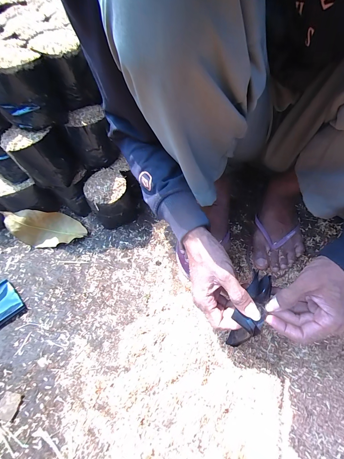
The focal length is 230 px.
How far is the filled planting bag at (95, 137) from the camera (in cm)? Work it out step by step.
Endpoints: (79, 108), (102, 168)
True span ≈ 13.4 cm
Span in pixels = √((102 - 79)² + (168 - 108)²) = 64 px
Distance = focal length × true span / span in pixels = 230 × 13.4 / 64 = 48.2 cm
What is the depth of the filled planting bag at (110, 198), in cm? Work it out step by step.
Endpoints: (97, 171), (124, 225)
True span ≈ 13.9 cm
Span in pixels = √((124 - 97)² + (225 - 171)²) = 60 px
Distance = focal length × true span / span in pixels = 230 × 13.9 / 60 = 53.3 cm
